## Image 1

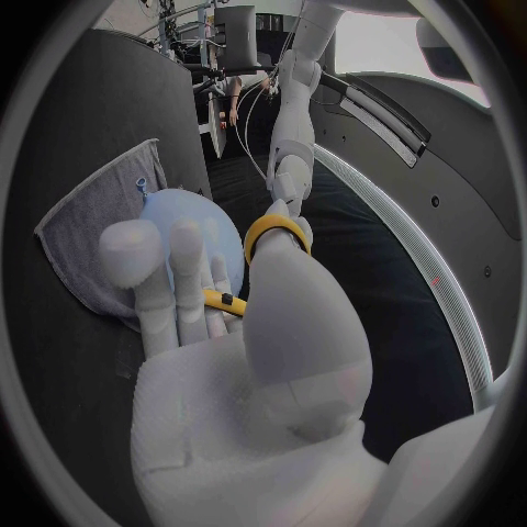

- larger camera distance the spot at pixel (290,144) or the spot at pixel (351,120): spot at pixel (351,120)
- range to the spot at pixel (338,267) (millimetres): 996
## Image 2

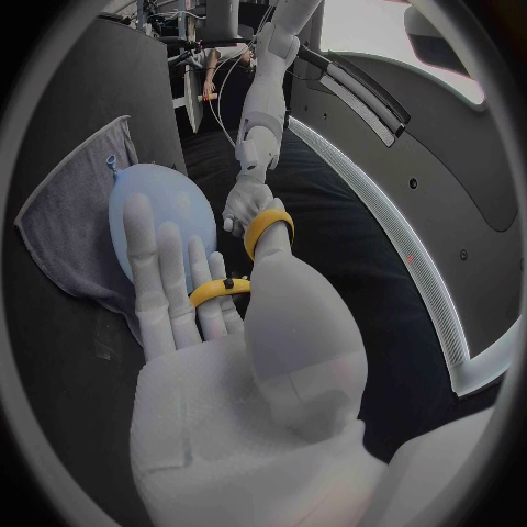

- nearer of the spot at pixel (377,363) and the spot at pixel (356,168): spot at pixel (377,363)
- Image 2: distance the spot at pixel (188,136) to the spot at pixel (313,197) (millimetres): 2326
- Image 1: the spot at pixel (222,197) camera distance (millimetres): 1600
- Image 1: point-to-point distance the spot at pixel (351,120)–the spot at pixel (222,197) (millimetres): 1865
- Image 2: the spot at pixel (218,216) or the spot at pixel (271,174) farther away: spot at pixel (271,174)
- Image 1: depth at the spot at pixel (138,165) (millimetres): 195
